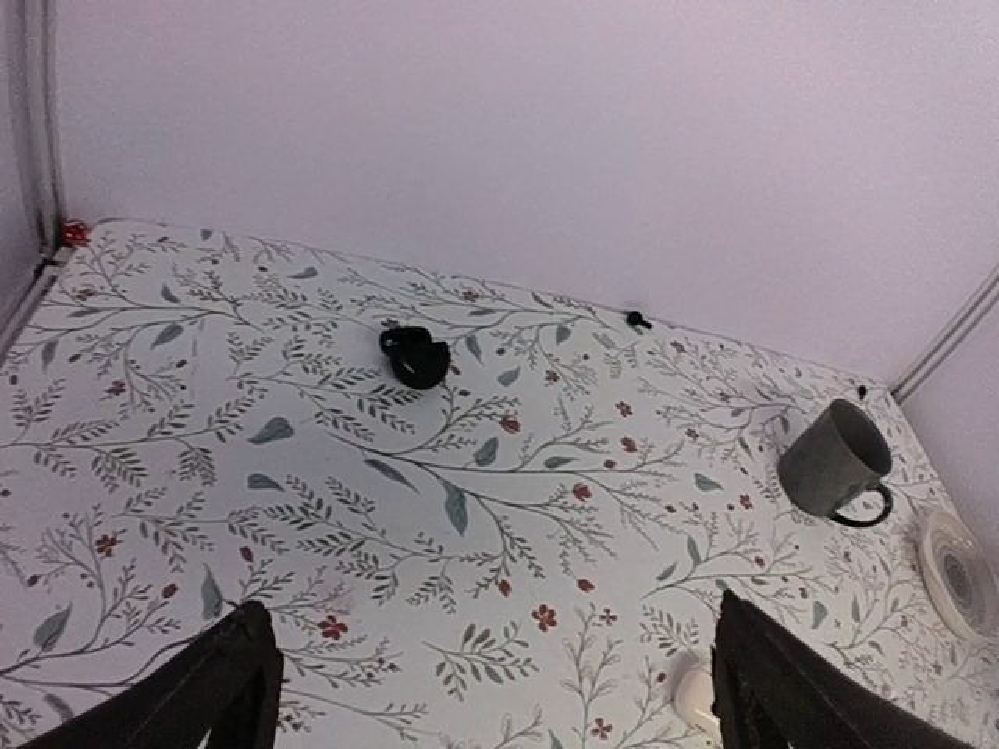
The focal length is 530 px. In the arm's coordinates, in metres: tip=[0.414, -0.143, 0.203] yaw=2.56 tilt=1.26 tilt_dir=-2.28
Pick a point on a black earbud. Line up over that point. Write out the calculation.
Black earbud: at (417, 358)
Where the gripper would land: (360, 727)
Gap right in the image ≈ 0.004 m
Gap up in the image ≈ 0.250 m
Image right, in the arm's axes = (cos(yaw), sin(yaw)) = (cos(2.56), sin(2.56)) = (-0.836, 0.549)
Image up, in the arm's axes = (-sin(yaw), cos(yaw)) = (-0.549, -0.836)
Move = gap right × image right + gap up × image up = 0.004 × (-0.836, 0.549) + 0.250 × (-0.549, -0.836) = (-0.141, -0.207) m
New position = tip + move = (0.414, -0.143) + (-0.141, -0.207) = (0.273, -0.350) m
Distance to move = √((-0.141)² + (-0.207)²) = 0.250 m
Already lined up (within 0.02 m)? 0.250 ≥ 0.02, so no
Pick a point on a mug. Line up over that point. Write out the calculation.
Mug: at (837, 461)
Where the gripper would land: (360, 727)
Gap right in the image ≈ 0.370 m
Gap up in the image ≈ 0.198 m
Image right, in the arm's axes = (cos(yaw), sin(yaw)) = (cos(2.56), sin(2.56)) = (-0.836, 0.549)
Image up, in the arm's axes = (-sin(yaw), cos(yaw)) = (-0.549, -0.836)
Move = gap right × image right + gap up × image up = 0.370 × (-0.836, 0.549) + 0.198 × (-0.549, -0.836) = (-0.418, 0.038) m
New position = tip + move = (0.414, -0.143) + (-0.418, 0.038) = (-0.004, -0.105) m
Distance to move = √((-0.418)² + 0.038²) = 0.420 m
Already lined up (within 0.02 m)? 0.420 ≥ 0.02, so no
